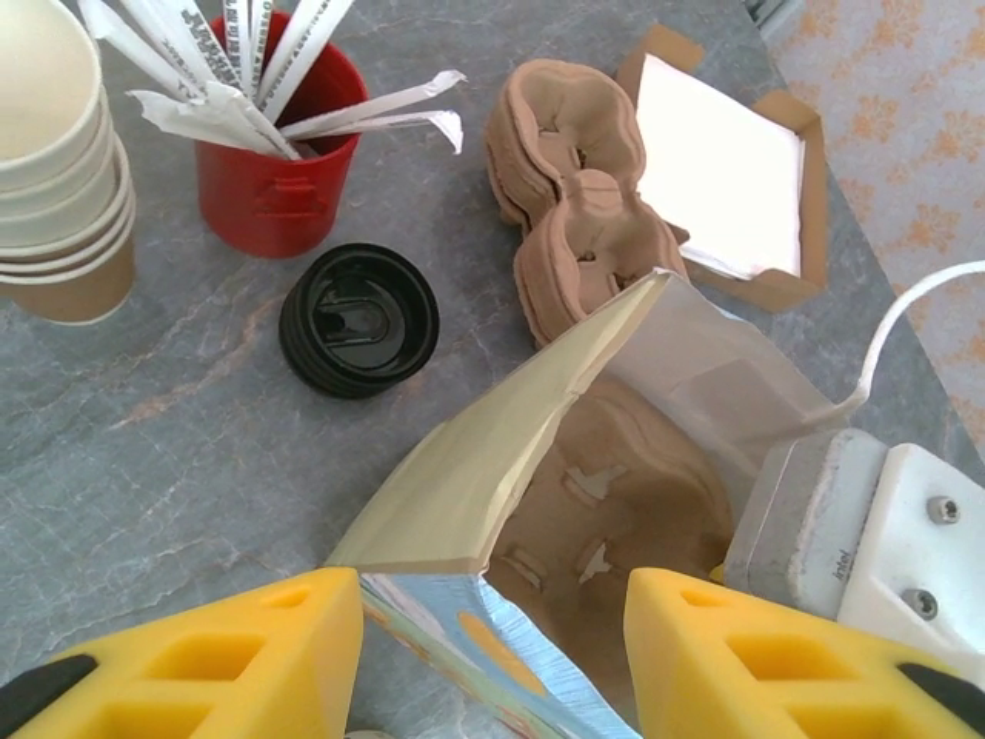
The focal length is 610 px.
### If the camera-carrying gripper advances 200 mm, do the fingertips travel past the point even with the loose black lid?
[1] No [2] Yes
1

### Pick the carrier as your reference: is the loose black lid to the left or to the right in the frame?
[1] left [2] right
1

### To get to the carrier, what vertical direction in the photo does the loose black lid need to move in?
[1] down [2] up
1

### Which way does the carrier need to move relative to the camera to reach the loose black lid, farther or closer?
[1] closer [2] farther
2

